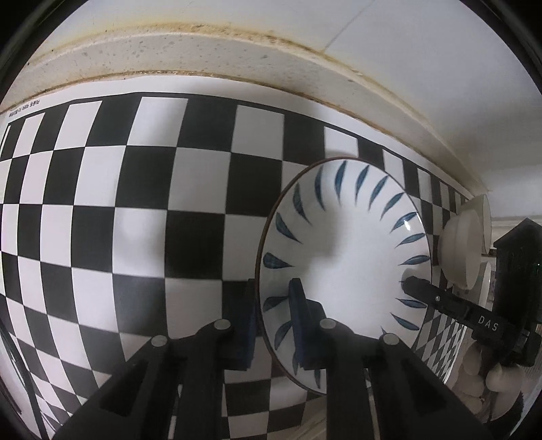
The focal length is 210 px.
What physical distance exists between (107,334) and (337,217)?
196mm

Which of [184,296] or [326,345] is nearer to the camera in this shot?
[326,345]

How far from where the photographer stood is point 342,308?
0.156 m

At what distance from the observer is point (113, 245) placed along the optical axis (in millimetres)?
107

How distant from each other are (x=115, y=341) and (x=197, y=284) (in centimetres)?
8.1

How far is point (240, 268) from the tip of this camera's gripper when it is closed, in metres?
0.023

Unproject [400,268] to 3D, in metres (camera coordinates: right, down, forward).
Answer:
(0.130, 0.037, 0.178)

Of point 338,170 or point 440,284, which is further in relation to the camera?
point 440,284

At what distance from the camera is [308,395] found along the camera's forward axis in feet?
0.496

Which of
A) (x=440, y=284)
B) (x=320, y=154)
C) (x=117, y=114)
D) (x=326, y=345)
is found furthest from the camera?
(x=440, y=284)

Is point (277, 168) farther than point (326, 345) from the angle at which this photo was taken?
Yes

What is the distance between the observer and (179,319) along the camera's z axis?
12.1cm

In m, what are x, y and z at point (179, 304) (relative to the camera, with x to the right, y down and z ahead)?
(-0.060, 0.048, 0.122)

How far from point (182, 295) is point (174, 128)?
0.115m

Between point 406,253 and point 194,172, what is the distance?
20.6cm

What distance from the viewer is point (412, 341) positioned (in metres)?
0.153

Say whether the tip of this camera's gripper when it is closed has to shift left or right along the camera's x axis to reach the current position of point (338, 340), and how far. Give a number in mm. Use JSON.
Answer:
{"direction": "right", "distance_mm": 25}

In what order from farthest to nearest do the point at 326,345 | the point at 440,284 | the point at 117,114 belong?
1. the point at 440,284
2. the point at 117,114
3. the point at 326,345

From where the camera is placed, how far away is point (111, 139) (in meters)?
0.105

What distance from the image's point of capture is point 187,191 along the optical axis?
0.412 feet

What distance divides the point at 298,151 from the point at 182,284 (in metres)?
0.129

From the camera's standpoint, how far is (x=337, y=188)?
5.89 inches

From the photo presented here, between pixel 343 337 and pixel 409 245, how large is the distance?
161 mm

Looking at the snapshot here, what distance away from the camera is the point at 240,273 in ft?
0.448

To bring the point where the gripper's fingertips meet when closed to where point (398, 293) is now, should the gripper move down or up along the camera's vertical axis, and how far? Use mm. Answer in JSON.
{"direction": "down", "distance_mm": 28}

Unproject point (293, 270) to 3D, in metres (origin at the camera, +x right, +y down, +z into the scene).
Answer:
(0.015, 0.027, 0.140)

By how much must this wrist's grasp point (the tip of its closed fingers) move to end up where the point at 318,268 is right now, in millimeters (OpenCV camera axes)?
(36, -7, 20)
